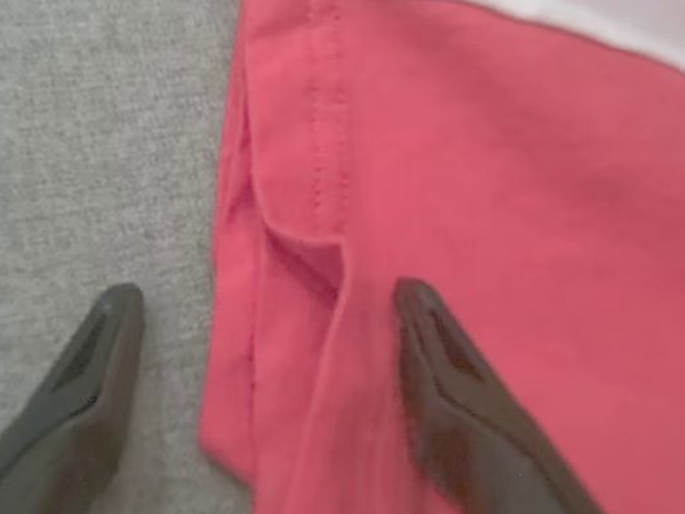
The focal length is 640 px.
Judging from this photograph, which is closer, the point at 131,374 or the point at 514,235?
the point at 131,374

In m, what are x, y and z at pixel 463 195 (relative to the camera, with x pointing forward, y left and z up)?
(0.121, -0.022, 0.012)

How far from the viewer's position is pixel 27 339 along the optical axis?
0.300ft

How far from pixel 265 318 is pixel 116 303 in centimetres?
2.3

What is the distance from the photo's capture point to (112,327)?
0.088 meters

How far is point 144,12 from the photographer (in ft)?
0.405

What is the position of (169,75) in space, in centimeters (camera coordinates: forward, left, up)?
(11.8, 3.3, 3.5)

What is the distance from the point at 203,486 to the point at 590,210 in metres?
0.084

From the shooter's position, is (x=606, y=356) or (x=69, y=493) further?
(x=606, y=356)

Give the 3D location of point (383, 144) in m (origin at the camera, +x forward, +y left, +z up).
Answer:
(0.121, -0.007, 0.021)

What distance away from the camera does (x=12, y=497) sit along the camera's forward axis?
0.205 ft

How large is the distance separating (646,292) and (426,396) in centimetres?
5.3

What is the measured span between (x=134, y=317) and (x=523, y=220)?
72 millimetres

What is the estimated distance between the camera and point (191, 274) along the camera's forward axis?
10.3cm

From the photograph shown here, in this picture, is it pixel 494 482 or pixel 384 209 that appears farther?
pixel 384 209

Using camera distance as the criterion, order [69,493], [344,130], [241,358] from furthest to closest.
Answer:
[344,130], [241,358], [69,493]

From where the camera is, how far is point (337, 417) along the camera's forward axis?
3.64 inches

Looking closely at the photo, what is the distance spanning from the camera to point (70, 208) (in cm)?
10.1

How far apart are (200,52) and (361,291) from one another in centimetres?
5.9

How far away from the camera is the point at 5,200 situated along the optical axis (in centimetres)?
9.9

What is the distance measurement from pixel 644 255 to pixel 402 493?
63 millimetres

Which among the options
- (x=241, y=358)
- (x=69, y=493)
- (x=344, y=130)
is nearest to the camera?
(x=69, y=493)

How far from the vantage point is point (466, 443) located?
0.081 meters
